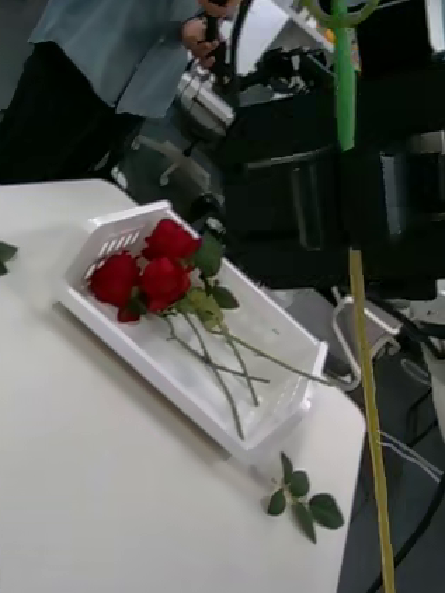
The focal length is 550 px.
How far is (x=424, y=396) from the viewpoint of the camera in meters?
3.797

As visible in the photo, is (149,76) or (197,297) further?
(149,76)

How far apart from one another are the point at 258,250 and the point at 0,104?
323.1cm

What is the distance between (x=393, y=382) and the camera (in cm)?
372.4

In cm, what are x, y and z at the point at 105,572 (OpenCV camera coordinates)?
(-10.2, 24.4, 48.6)

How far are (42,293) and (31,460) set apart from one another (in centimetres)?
26.8

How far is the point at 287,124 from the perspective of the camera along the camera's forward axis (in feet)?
0.595

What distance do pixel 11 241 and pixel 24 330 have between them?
0.177 meters

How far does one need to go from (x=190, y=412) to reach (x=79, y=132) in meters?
0.986

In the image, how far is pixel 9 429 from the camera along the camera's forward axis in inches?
21.21

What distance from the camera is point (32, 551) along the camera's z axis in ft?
1.511

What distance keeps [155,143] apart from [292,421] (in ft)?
11.643

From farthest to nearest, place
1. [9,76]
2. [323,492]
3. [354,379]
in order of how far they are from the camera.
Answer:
1. [9,76]
2. [354,379]
3. [323,492]

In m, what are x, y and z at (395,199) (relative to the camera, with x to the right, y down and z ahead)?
(0.044, -0.025, 0.139)

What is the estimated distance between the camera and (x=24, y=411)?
56.7cm

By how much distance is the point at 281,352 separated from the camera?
0.910 m

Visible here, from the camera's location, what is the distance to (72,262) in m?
0.710

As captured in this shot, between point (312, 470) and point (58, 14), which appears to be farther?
point (58, 14)

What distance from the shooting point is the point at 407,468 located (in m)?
2.837

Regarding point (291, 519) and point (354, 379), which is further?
point (354, 379)

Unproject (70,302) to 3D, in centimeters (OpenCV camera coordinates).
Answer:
(-19.1, 0.7, 70.4)

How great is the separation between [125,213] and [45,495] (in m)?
0.415

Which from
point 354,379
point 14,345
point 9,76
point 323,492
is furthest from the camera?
point 9,76
